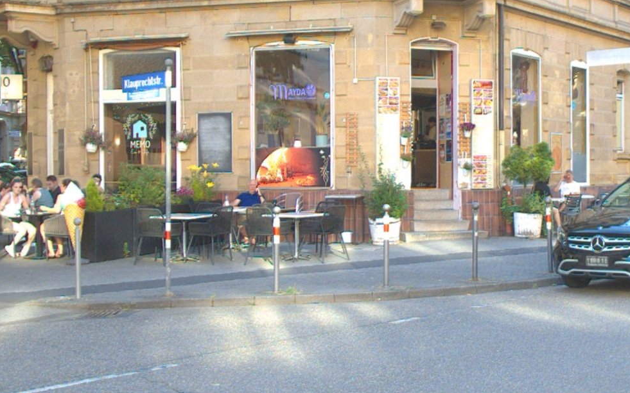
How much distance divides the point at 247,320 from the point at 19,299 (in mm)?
3737

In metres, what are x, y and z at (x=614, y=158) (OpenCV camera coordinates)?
(7.67, -0.93, 26.04)

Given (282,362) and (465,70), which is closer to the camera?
(282,362)

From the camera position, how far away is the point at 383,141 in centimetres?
2018

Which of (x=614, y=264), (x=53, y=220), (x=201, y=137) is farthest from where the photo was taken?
(x=201, y=137)

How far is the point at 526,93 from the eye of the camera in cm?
2271

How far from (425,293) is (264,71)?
10559 mm

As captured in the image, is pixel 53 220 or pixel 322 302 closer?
pixel 322 302

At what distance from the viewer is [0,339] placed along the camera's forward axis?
1093 centimetres

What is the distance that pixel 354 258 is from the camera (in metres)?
17.3

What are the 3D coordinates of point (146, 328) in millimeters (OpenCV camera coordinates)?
(-1777, 1336, 11217)

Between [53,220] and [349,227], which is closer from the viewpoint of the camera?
[53,220]

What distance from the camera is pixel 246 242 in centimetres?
1977

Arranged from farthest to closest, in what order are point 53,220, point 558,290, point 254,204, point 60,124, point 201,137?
1. point 60,124
2. point 201,137
3. point 254,204
4. point 53,220
5. point 558,290

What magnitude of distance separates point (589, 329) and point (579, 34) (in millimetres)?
15550

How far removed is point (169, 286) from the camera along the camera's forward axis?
1443 cm

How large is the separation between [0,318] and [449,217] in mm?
10275

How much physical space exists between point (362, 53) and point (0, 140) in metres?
51.3

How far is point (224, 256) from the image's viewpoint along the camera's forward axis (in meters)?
18.2

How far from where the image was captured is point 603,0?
25372 millimetres

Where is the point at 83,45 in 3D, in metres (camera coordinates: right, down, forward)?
(-4.93, -3.08, 22.54)

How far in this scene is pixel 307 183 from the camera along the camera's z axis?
68.4ft

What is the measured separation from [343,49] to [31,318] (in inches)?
382
